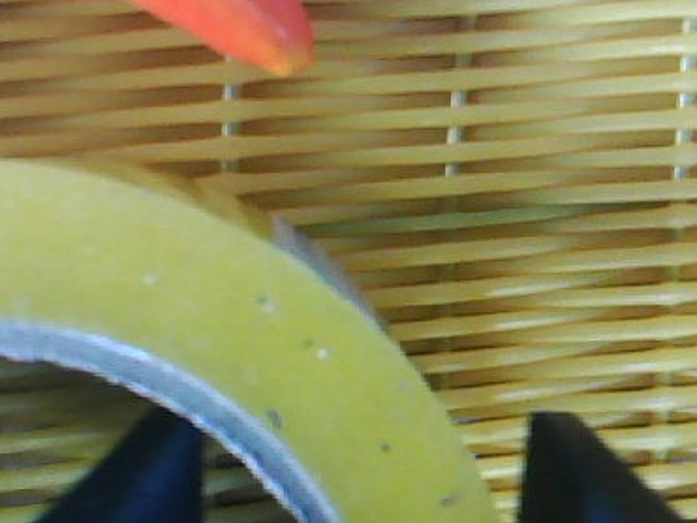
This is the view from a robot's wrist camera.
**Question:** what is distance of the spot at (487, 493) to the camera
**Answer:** About 91 mm.

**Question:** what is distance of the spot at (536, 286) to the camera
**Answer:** About 139 mm.

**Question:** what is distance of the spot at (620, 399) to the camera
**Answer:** About 141 mm.

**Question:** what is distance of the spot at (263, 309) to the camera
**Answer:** About 85 mm.

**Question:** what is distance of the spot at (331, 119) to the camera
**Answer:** About 135 mm.

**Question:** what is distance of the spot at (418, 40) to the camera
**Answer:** About 134 mm.

